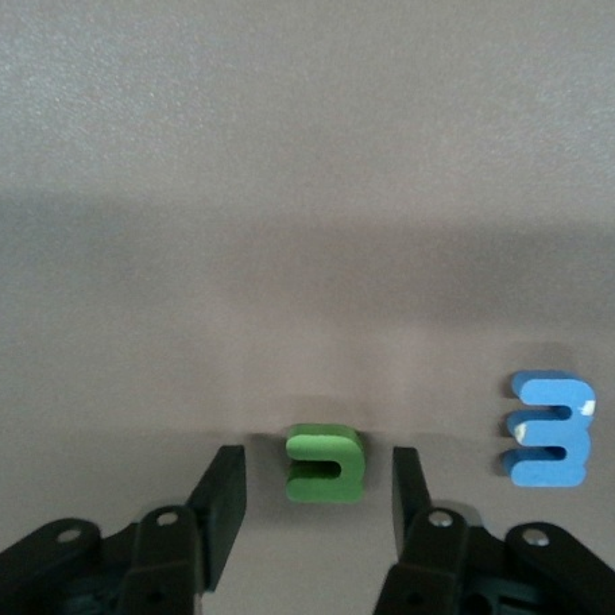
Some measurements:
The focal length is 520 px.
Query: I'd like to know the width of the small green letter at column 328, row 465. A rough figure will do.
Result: roughly 0.02m
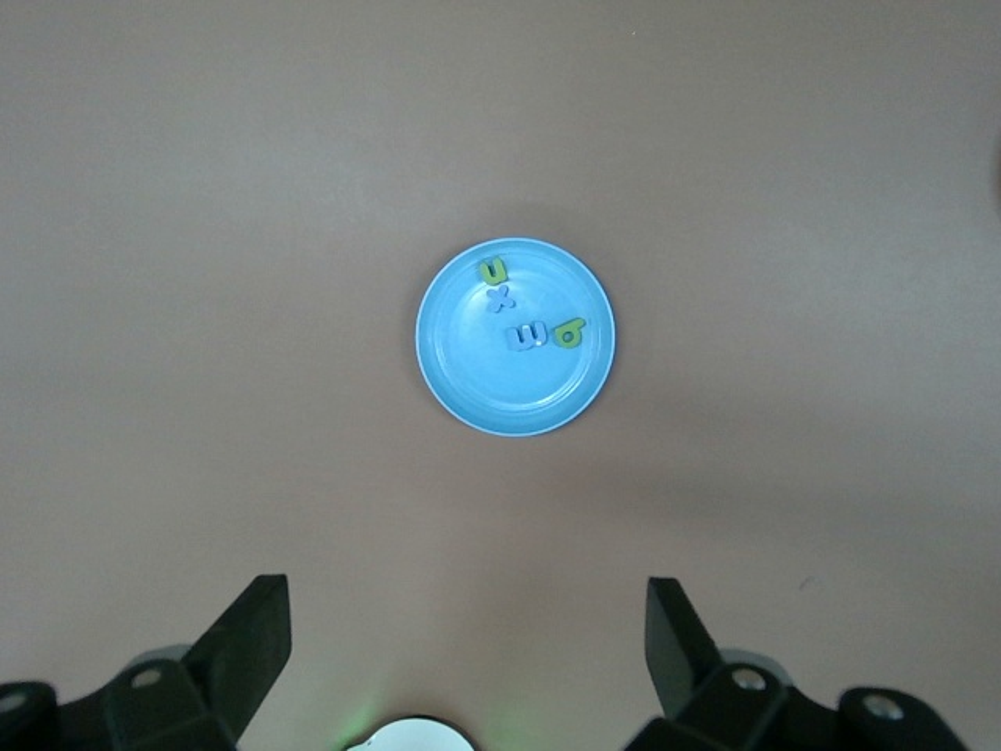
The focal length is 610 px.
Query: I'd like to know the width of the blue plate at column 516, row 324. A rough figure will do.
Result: roughly 0.20m
